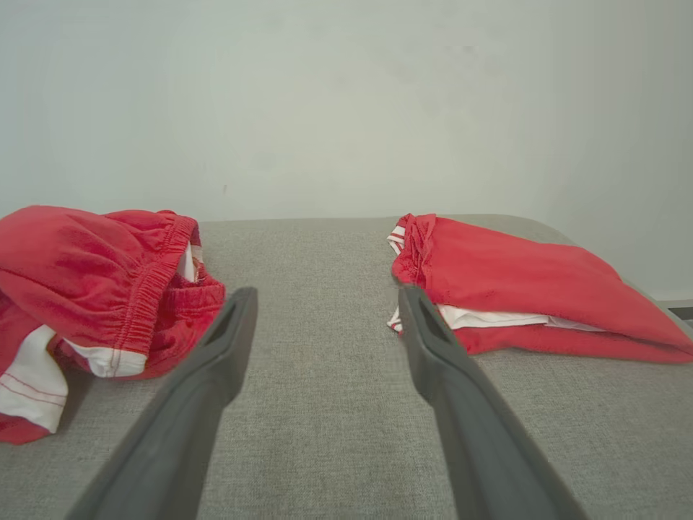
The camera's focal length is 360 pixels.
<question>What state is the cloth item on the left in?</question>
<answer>It is crumpled and bunched up.</answer>
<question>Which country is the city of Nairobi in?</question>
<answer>Kenya</answer>
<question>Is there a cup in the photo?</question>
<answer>No, there isn't.</answer>
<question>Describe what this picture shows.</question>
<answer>Two red and white pieces of clothing lie on a grey fabric surface in front of a pale wall, with a gripper's two dark fingers in the foreground.</answer>
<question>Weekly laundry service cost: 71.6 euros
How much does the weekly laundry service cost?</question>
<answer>71.6 euros</answer>
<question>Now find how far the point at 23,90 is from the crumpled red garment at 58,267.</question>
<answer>21.4 in</answer>
